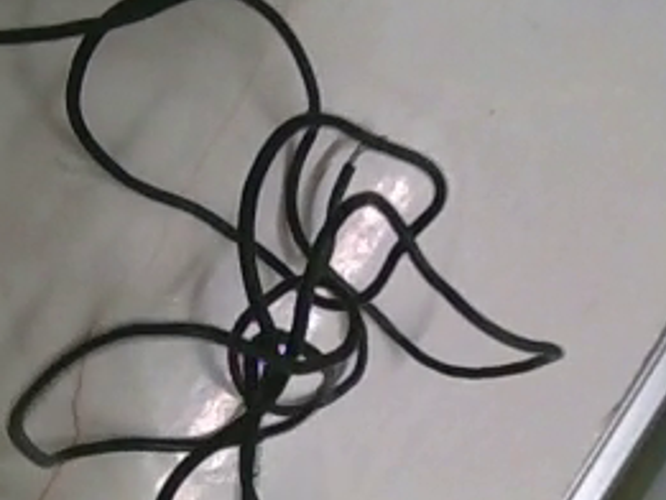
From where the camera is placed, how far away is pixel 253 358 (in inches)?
5.72

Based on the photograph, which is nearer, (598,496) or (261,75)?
(261,75)

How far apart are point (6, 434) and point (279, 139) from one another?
0.056 m

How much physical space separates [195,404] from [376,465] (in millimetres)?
32

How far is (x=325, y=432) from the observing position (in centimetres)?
15.1

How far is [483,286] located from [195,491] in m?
0.057

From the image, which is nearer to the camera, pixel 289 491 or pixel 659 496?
pixel 289 491

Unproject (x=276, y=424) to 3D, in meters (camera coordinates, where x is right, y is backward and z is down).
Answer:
(-0.008, -0.147, 0.026)

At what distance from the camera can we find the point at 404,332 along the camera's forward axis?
0.515ft

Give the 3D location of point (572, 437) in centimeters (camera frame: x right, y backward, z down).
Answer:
(4.2, -17.3, 3.3)

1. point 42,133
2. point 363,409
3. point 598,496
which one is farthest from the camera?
point 598,496

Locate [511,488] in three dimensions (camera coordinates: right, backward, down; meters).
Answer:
(0.030, -0.167, 0.041)

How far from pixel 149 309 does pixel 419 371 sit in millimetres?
45

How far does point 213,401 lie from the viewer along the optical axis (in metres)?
0.143

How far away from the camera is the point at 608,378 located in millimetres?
176

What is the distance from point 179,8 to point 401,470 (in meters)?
0.077

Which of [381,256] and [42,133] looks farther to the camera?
[381,256]

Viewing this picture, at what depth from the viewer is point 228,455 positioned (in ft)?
0.473

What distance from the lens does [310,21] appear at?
148mm

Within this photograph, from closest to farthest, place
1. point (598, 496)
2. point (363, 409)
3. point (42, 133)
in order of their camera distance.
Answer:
point (42, 133) < point (363, 409) < point (598, 496)

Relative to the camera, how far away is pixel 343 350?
0.151 metres

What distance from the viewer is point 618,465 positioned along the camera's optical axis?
0.179 m

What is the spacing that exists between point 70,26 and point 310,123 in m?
0.036
